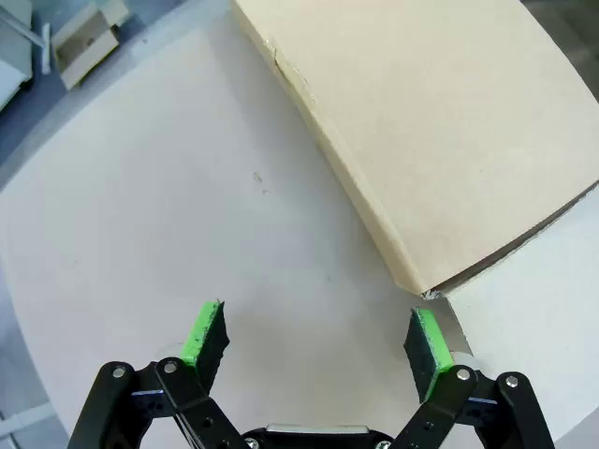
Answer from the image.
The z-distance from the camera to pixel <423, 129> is 5.4 inches.
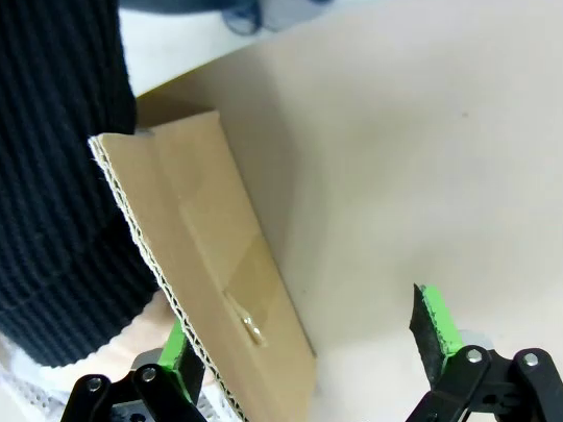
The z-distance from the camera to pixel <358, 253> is 12.0 inches.
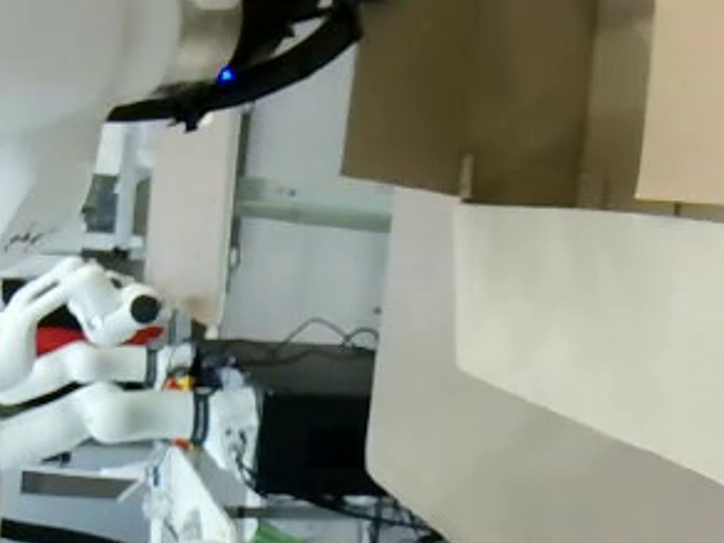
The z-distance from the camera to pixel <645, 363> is 17.6 inches.
